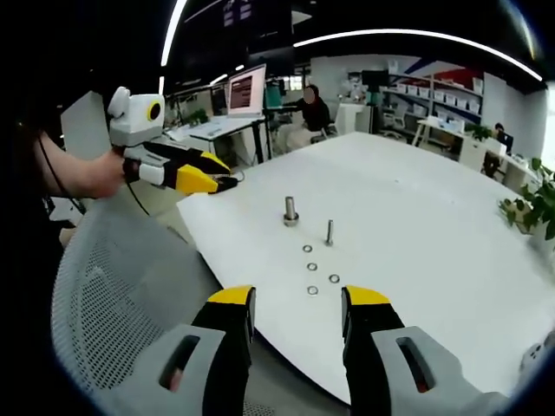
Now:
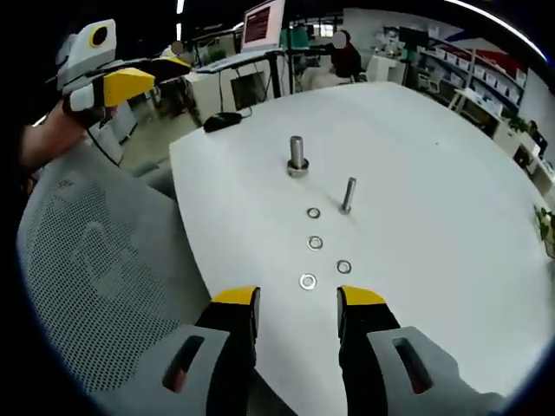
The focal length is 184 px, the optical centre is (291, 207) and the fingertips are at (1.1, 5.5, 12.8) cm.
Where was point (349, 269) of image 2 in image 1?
[338, 279]
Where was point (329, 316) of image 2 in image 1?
[331, 317]
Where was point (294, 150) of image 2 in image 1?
[288, 206]
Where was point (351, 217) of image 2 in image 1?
[336, 247]
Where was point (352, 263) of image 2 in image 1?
[339, 276]
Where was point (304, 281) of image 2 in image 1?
[309, 291]
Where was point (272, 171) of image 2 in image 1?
[271, 223]
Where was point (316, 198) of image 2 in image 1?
[307, 238]
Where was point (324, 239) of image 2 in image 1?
[318, 264]
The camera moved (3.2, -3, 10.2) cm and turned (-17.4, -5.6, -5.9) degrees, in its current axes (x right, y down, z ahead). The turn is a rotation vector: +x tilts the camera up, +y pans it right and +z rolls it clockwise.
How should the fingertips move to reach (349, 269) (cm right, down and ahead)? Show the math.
Match in image 1: (338, 279)
Lens distortion: too large to triangulate
Depth ≈ 19.3 cm
Right of the camera ≈ 6.6 cm
Down from the camera ≈ 7.0 cm
Offset = (right, down, depth) - fingertips = (6.6, 7.0, 19.3) - (1.1, 5.5, 12.8) = (5.5, 1.5, 6.5) cm
Is that point where the fingertips would close? no
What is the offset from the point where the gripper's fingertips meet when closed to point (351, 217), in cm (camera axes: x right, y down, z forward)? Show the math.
Match in image 1: (336, 247)
Lens distortion: too large to triangulate
Depth ≈ 23.7 cm
Right of the camera ≈ 8.1 cm
Down from the camera ≈ 1.3 cm
Offset = (right, down, depth) - fingertips = (8.1, 1.3, 23.7) - (1.1, 5.5, 12.8) = (7.0, -4.2, 10.9) cm
Is that point where the fingertips would close? no
